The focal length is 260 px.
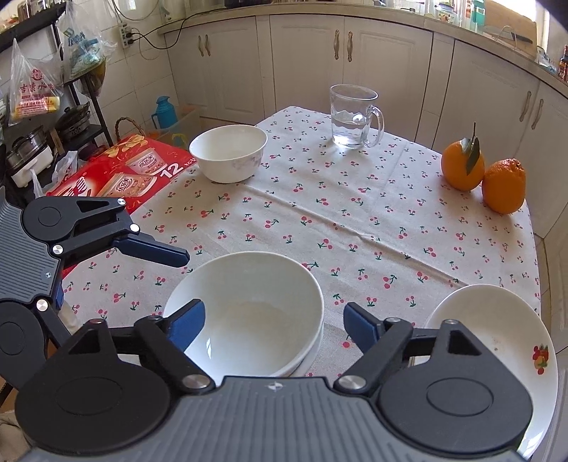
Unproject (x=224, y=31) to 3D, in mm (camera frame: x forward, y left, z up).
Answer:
(1062, 271, 1140)

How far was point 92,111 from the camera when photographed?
3.515 ft

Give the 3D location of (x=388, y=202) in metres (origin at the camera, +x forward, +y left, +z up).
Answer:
(0.329, -0.153, 0.056)

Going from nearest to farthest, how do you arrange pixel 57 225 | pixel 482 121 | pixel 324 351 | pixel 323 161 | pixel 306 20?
pixel 57 225 < pixel 324 351 < pixel 323 161 < pixel 482 121 < pixel 306 20

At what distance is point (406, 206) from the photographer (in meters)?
0.323

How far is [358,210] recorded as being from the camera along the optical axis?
32.1 centimetres

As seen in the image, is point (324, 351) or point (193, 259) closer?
point (324, 351)

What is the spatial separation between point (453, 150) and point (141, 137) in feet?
2.168

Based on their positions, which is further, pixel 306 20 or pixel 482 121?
pixel 306 20

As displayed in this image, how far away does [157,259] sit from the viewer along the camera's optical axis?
0.182 metres

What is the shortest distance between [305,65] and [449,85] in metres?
0.653

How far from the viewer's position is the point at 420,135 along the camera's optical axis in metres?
0.954

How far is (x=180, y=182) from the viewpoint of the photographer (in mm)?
375

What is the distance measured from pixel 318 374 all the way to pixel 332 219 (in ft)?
0.596

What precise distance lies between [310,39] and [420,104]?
556 millimetres

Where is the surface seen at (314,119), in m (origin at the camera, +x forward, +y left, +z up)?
(0.493, -0.080, 0.253)

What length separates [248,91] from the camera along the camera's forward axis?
1.307m

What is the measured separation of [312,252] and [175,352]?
0.225 metres

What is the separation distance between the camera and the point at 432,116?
2.811 feet

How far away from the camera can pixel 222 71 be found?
1284mm

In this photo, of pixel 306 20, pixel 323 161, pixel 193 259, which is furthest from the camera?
pixel 306 20

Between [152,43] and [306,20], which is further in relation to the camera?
[152,43]

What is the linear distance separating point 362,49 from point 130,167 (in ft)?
3.230
